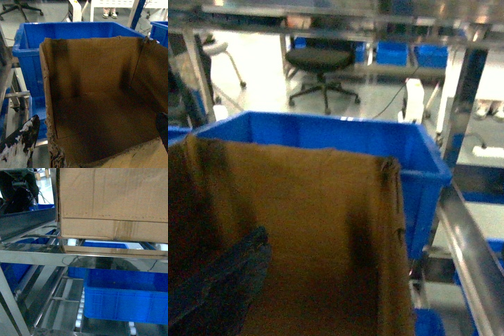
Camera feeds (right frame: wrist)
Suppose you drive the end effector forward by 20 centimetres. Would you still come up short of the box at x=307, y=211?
Yes.
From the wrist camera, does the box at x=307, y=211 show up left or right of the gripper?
left
